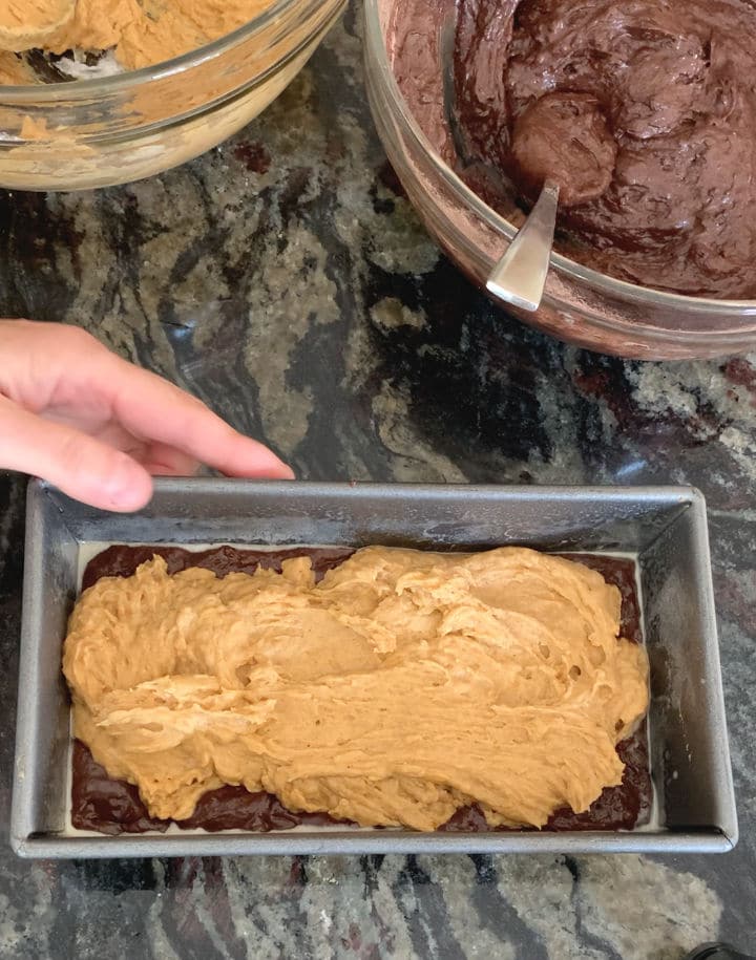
[request] distance from camera to the metal loaf pan seen at (420,527)?
[reply] roughly 21.1 inches
[request] How far does the camera sit from pixel (689,40)?
[reply] roughly 20.4 inches
[request] Looking at this photo, what's the depth of pixel (296,158)?
[reply] roughly 23.0 inches
[request] What's the z-distance of pixel (524,469) from the camera?
[reply] roughly 22.6 inches
[request] Looking at this photo, what's the depth of pixel (517,583)?
[reply] roughly 21.2 inches
[request] Next, the distance between the metal loaf pan seen at (420,527) and pixel (517,583).
[reply] roughly 1.6 inches
[request] Any idea how far pixel (689,40) is from pixel (524,469)?
[reply] roughly 6.6 inches
